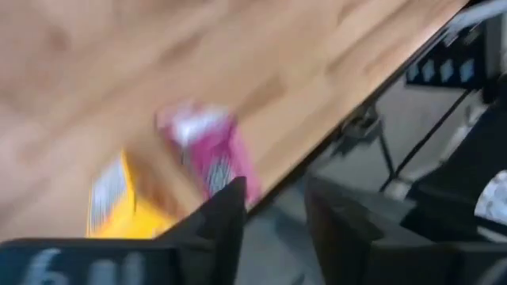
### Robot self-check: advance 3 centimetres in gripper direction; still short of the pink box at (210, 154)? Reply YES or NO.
YES

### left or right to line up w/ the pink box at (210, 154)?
Left!

